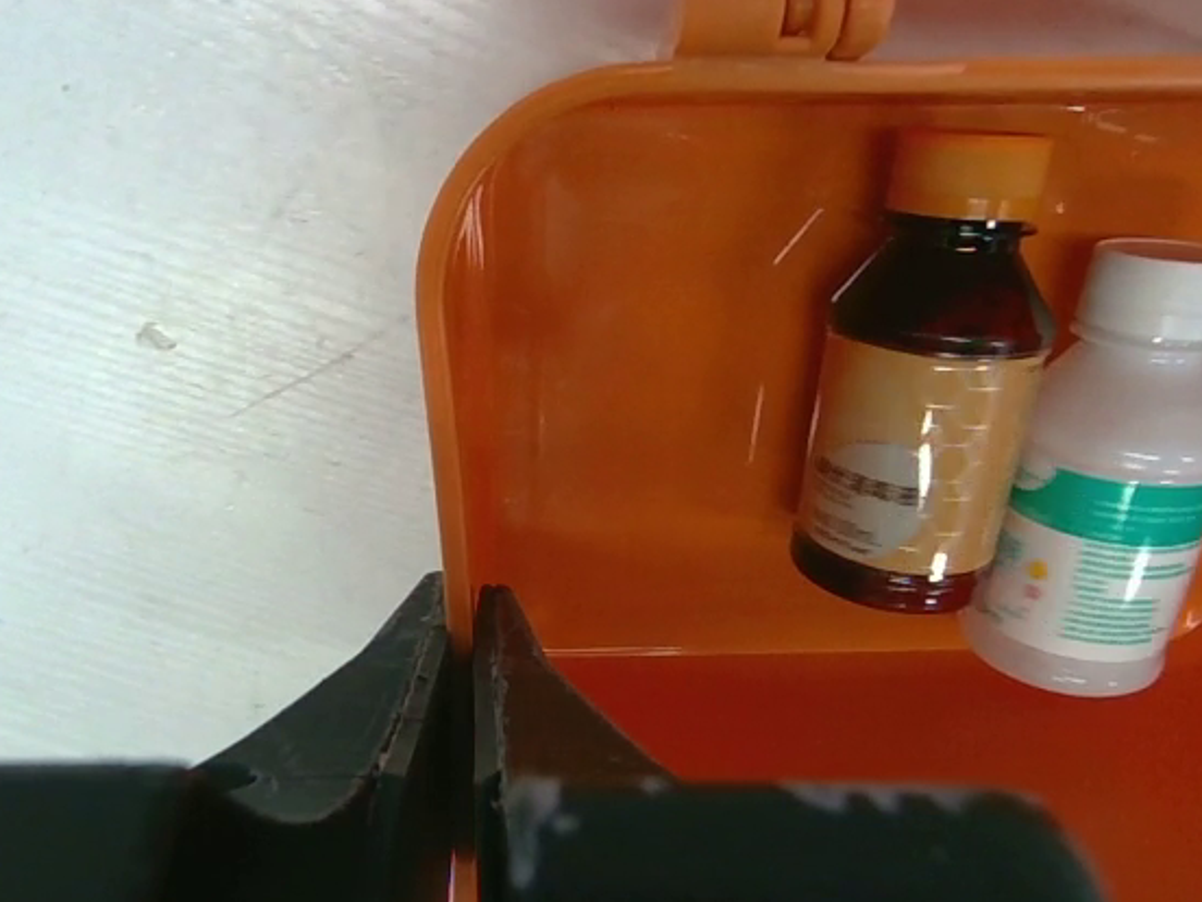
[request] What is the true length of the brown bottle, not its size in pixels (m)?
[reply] Approximately 0.096 metres.
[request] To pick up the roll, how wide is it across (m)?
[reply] I don't see any roll in this image.
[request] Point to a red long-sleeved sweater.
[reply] The camera can't see the red long-sleeved sweater from here.
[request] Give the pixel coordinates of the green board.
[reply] I don't see any green board in this image.
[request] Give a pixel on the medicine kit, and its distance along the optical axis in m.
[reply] (608, 395), 0.221 metres
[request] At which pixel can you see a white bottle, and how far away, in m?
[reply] (1120, 480), 0.187 metres
